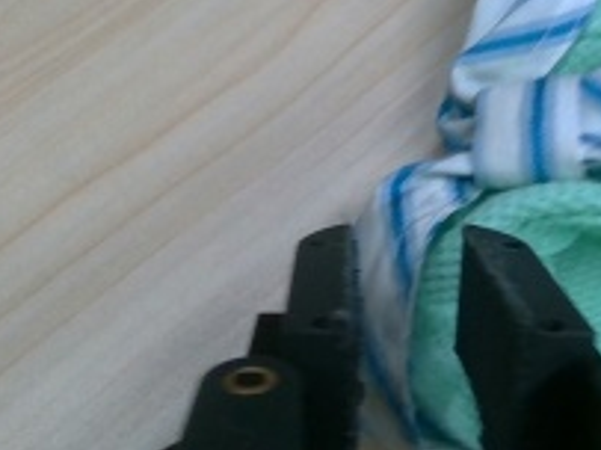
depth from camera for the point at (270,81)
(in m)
0.167

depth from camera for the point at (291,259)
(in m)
0.145

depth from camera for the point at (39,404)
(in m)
0.135

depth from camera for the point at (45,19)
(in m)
0.180

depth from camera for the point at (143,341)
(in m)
0.139

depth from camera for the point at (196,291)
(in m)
0.143

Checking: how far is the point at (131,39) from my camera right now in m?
0.176

